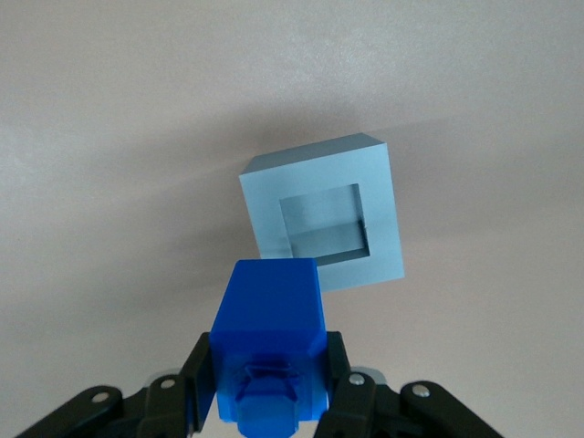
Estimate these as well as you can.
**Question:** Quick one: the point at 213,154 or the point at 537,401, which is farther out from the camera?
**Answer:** the point at 537,401

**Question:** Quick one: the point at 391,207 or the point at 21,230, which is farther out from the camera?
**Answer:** the point at 21,230

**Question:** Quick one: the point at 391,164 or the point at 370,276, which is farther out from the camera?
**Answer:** the point at 391,164

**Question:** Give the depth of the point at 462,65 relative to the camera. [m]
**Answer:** roughly 0.265 m

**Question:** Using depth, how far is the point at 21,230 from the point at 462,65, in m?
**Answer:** roughly 0.393 m

